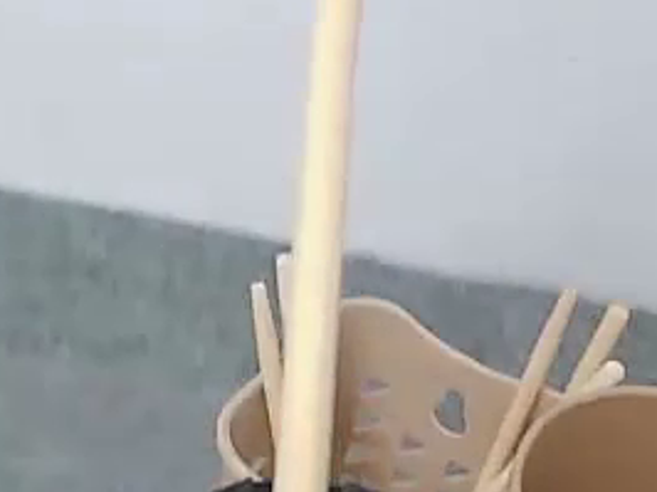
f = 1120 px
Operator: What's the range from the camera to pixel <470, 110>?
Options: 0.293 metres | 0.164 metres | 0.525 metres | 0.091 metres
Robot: 0.525 metres
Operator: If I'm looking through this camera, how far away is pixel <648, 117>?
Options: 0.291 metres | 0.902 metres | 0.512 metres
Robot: 0.512 metres
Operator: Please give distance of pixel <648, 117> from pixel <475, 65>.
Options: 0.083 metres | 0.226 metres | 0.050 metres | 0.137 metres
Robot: 0.083 metres
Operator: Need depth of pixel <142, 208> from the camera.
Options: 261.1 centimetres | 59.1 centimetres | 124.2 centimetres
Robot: 59.1 centimetres
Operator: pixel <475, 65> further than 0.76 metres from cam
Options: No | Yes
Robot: No
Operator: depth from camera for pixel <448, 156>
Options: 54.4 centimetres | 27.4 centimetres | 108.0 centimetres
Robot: 54.4 centimetres
